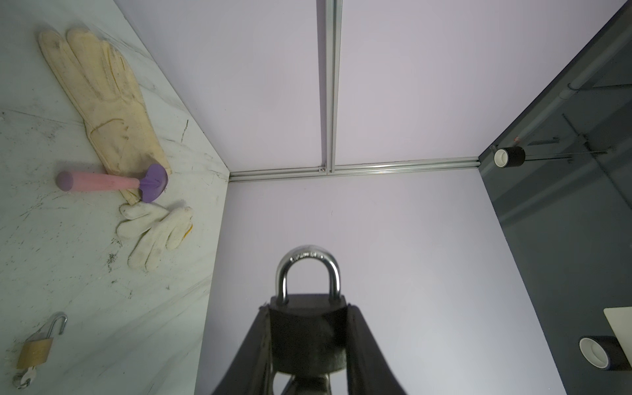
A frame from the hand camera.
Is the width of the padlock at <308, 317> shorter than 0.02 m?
No

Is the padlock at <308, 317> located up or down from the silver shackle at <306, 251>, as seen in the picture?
Down

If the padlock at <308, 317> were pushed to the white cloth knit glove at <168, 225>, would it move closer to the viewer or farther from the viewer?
Farther

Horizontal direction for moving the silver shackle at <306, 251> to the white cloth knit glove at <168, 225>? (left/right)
Left

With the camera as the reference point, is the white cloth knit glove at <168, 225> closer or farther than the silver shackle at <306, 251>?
Farther

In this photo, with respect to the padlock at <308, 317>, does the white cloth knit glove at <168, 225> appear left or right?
Left

